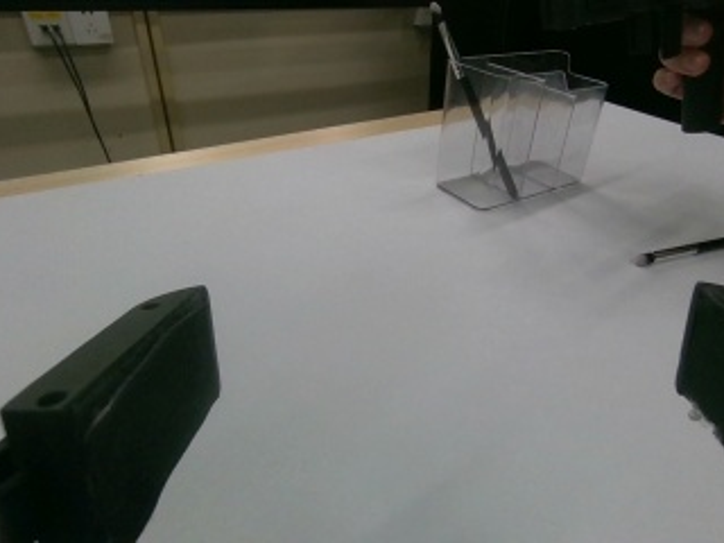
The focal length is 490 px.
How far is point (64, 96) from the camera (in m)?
1.20
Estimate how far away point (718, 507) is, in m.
0.18
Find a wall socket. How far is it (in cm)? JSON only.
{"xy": [82, 28], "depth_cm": 115.4}
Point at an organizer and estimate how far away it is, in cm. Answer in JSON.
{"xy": [539, 100], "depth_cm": 35.1}
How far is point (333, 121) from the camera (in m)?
1.69
